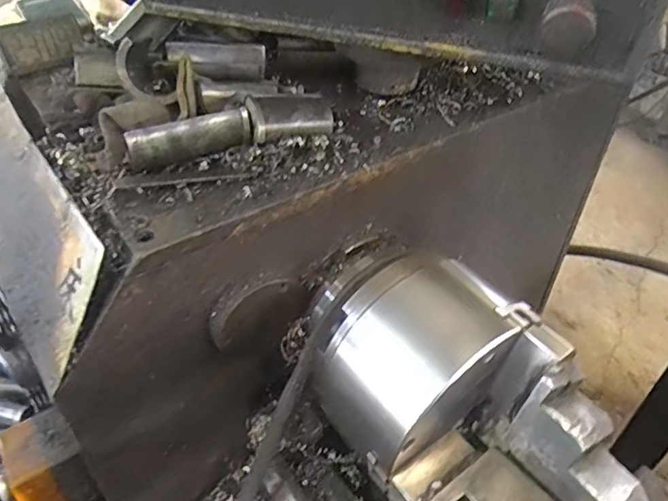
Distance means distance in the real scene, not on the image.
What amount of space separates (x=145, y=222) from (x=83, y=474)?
0.269m

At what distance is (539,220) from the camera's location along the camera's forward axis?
79.4cm

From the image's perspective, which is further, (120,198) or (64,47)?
(64,47)

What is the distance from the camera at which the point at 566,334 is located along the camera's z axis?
1.806 metres

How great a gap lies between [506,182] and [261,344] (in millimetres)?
373

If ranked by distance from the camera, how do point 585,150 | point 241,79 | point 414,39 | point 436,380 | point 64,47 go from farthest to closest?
1. point 585,150
2. point 64,47
3. point 241,79
4. point 414,39
5. point 436,380

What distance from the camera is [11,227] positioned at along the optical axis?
0.520 metres

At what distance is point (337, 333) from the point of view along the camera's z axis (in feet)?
1.570

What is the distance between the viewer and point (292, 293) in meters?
0.511

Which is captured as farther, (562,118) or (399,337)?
(562,118)

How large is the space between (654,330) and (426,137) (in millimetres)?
1666

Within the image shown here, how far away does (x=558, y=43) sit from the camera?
410 mm

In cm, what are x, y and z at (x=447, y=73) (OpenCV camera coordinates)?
(13.6, -21.1, 64.4)

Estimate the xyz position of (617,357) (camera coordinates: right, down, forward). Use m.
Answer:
(0.913, 0.345, 1.743)

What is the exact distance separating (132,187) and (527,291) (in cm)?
67.2

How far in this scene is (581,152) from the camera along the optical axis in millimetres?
744

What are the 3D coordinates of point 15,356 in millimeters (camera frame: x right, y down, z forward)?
(-294, 98, 500)

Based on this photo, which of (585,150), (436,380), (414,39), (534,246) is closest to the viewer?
(436,380)

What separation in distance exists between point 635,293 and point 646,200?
2.140ft

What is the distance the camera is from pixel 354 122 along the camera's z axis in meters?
0.564

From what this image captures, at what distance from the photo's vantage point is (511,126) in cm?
61.9

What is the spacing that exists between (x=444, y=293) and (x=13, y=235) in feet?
1.331
